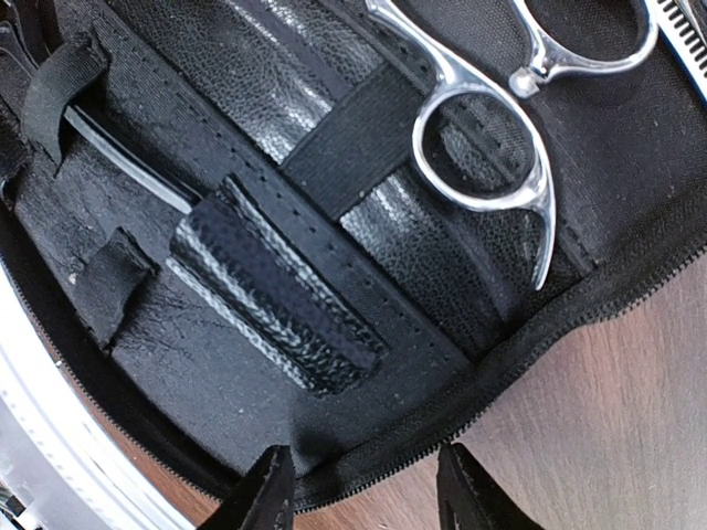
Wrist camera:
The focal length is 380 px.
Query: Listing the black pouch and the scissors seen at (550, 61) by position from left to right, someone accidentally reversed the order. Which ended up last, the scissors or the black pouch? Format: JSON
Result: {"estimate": "the black pouch"}
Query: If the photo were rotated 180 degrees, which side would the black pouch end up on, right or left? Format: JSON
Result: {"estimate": "right"}
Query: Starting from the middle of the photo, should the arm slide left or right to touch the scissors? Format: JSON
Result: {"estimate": "right"}
